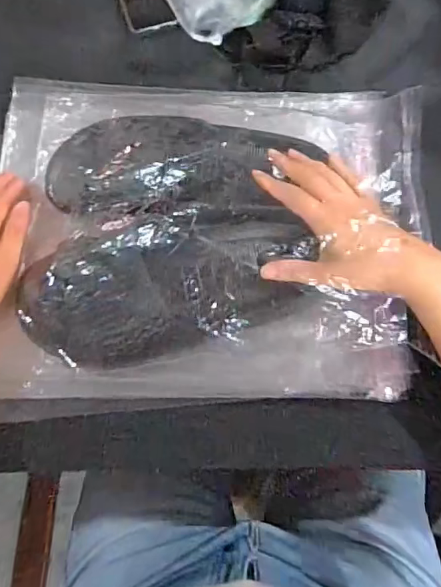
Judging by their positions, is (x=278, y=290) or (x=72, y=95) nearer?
(x=278, y=290)

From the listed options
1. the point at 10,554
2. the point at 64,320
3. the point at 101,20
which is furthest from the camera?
the point at 10,554

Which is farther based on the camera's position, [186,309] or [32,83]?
[32,83]

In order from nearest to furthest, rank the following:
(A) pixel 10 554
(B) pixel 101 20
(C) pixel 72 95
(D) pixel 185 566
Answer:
(C) pixel 72 95 < (D) pixel 185 566 < (B) pixel 101 20 < (A) pixel 10 554

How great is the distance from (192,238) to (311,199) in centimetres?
11.1

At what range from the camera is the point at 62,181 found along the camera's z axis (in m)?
0.45

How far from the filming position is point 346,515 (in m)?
0.57

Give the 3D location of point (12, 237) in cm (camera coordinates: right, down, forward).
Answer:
(-19.0, -5.5, 42.9)

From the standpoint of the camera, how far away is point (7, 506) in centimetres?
114.1

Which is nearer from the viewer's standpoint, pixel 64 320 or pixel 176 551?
pixel 64 320

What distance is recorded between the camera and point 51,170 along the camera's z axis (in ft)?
1.49

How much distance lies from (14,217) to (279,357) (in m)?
0.27

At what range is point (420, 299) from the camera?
0.38 m

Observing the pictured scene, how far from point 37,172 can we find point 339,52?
13.62 inches

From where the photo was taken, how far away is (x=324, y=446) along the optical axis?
0.59 m

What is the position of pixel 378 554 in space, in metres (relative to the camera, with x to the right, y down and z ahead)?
(0.162, 0.262, 0.547)

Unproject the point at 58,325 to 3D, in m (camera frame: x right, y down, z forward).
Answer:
(-0.137, 0.022, 0.409)

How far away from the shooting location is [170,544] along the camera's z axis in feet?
1.80

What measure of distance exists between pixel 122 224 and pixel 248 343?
0.499 feet

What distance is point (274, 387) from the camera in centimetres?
43.0

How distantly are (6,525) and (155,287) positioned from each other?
96.4 centimetres

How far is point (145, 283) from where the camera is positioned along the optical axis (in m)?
0.42

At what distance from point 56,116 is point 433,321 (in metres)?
0.40
